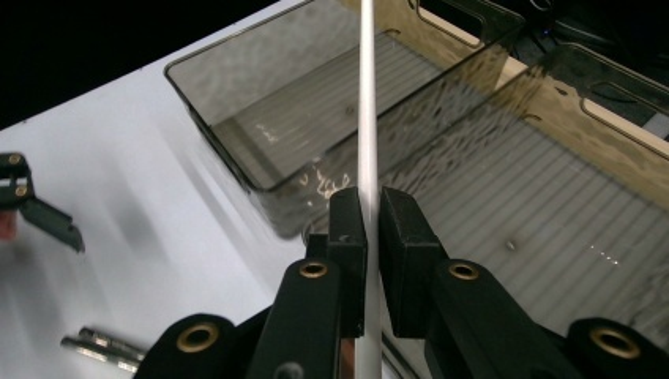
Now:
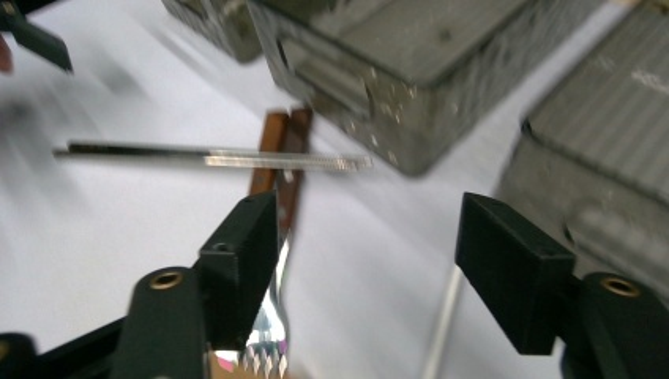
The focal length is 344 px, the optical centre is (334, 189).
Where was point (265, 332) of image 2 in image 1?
out of view
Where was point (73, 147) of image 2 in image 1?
[82, 332]
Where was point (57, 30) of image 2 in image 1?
[76, 133]
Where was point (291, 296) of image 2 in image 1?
out of view
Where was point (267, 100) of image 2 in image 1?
hidden
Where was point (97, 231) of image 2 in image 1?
out of view
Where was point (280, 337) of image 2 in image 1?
out of view
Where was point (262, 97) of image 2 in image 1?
hidden
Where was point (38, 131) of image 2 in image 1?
[43, 291]
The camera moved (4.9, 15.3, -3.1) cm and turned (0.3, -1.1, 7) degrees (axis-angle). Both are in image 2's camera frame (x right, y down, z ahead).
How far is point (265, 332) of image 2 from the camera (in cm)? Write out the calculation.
Match in image 1: out of view, so can't triangulate
Estimated depth: about 17.4 cm
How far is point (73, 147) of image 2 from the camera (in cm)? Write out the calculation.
Match in image 1: (82, 332)
Lens distortion: small
With the camera's turn undone = (82, 332) rotated by (-0.3, 1.1, -7) degrees = (110, 361)
Disparity in y = 361 - 147 = 214 px
Pixels from centre = 361 - 189 = 172 px
Depth = (focal length * move down - pixels from centre * move ahead) / disparity = (344 * 15.3 - 172 * (-3.1)) / 214 = (5263.2 - (-533.2)) / 214 = 5796.4 / 214 = 27.1 cm
